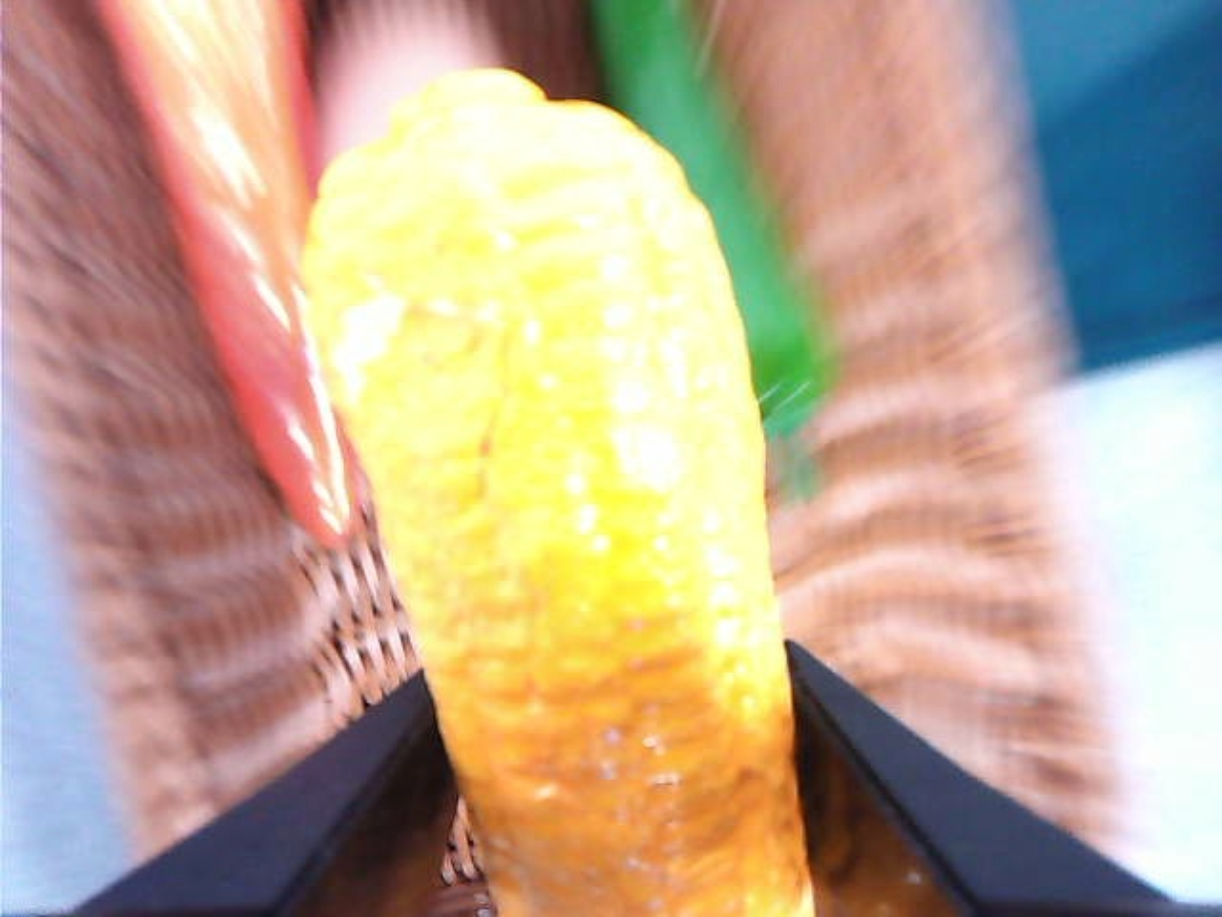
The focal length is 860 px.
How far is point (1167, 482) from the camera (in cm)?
25.7
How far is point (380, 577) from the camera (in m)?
0.218
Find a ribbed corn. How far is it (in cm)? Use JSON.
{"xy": [556, 516], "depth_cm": 7.9}
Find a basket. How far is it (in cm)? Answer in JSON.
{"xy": [917, 478], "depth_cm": 20.6}
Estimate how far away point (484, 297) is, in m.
0.079
